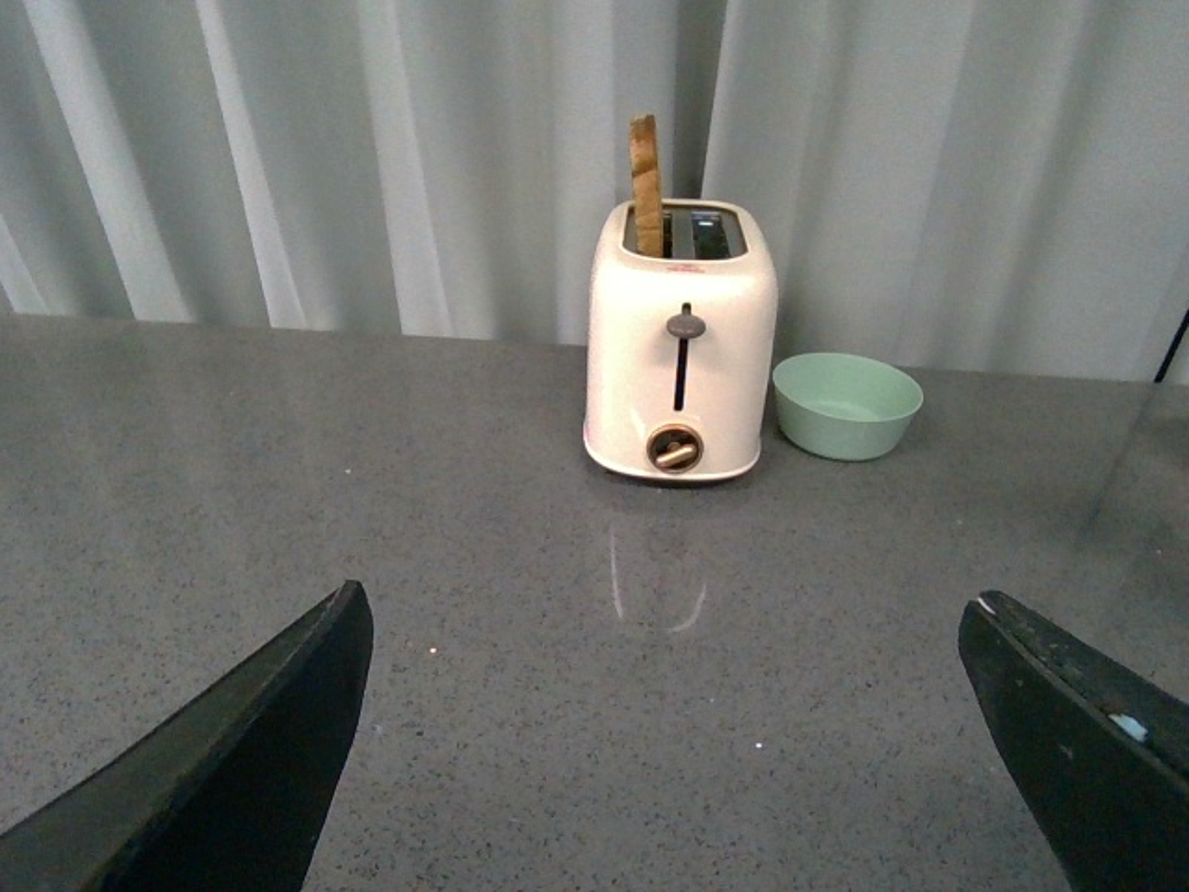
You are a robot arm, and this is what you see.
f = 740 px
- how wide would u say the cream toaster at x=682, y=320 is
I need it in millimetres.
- Approximately 122 mm.
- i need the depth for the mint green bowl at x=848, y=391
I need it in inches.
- Approximately 26.3 in.
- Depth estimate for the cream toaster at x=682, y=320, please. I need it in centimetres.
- Approximately 45.9 cm.
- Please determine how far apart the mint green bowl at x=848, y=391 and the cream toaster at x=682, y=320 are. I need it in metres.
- Approximately 0.273 m.
